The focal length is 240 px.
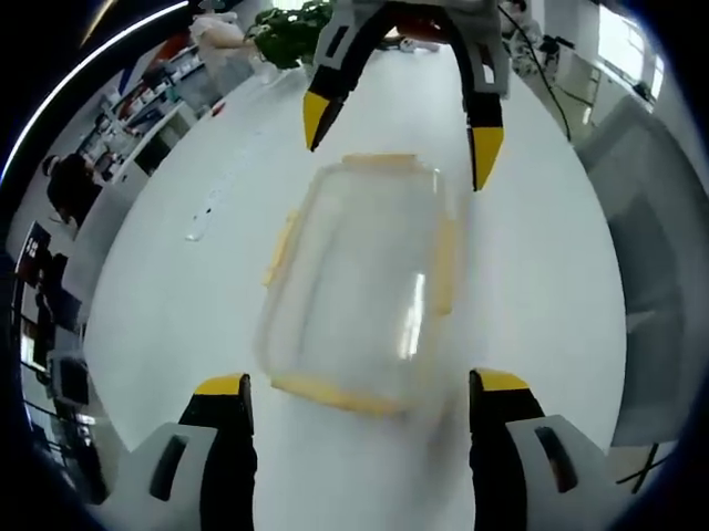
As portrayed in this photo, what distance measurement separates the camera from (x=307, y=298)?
0.22 meters

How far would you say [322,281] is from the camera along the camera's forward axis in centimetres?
22.1

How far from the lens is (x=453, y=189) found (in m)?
0.24

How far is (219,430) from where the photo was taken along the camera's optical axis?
5.4 centimetres

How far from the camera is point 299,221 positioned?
260mm

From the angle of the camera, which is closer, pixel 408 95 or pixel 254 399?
pixel 254 399

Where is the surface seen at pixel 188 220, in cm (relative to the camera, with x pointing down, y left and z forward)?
(-8.1, 30.3, 32.9)

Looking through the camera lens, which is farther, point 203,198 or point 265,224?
point 203,198

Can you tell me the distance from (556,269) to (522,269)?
0.04m

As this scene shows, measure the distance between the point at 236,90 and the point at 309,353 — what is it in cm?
120.5

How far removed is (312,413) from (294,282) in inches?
4.96

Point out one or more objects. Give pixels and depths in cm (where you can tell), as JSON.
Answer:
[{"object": "yellow latches", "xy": [445, 260], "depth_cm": 20.5}, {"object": "clear plastic food container", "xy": [360, 293]}]

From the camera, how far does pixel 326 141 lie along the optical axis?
1.075 ft

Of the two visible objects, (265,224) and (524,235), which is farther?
(265,224)

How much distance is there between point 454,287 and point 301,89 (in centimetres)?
63.1

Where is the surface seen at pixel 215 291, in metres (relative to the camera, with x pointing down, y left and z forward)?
(0.031, 0.176, 0.245)

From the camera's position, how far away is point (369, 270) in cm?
21.7

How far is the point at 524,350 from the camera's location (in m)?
0.15
